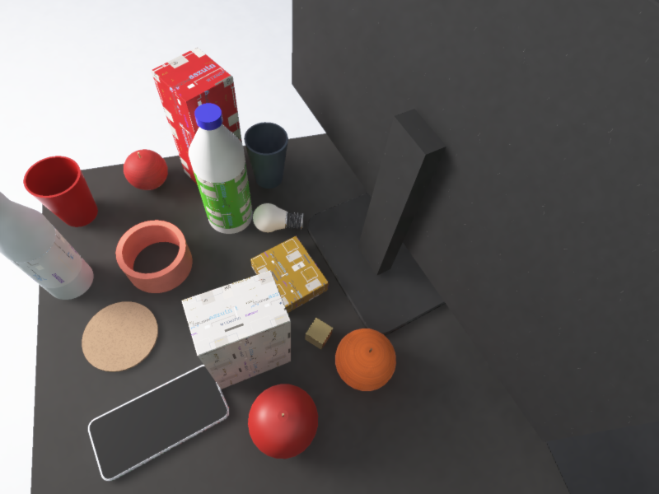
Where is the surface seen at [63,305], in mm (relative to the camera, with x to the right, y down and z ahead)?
(-365, 81, 600)

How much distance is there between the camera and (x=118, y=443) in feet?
1.695

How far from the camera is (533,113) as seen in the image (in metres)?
0.318

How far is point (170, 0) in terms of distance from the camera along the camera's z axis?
2.180 m

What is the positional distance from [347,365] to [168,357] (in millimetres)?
239

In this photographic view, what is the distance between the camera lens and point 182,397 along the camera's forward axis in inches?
21.54

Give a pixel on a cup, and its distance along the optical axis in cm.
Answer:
(57, 180), 63.6 cm

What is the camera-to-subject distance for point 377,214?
22.04 inches

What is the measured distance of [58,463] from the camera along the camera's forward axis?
1.671ft

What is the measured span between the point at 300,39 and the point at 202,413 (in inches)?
20.54

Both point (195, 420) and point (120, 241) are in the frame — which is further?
point (120, 241)

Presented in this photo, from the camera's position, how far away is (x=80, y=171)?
599mm

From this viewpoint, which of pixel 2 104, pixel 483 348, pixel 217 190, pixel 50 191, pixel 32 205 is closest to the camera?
pixel 483 348

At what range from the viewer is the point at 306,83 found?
26.06 inches

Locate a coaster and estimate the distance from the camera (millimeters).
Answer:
[119,337], 581 millimeters

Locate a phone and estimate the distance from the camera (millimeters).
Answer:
[156, 422], 531 millimeters

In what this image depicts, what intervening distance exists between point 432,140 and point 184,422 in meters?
0.436

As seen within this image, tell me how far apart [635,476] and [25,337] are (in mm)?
1555

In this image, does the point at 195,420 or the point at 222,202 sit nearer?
the point at 195,420

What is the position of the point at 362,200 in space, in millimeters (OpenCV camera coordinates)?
(55, -76, 713)
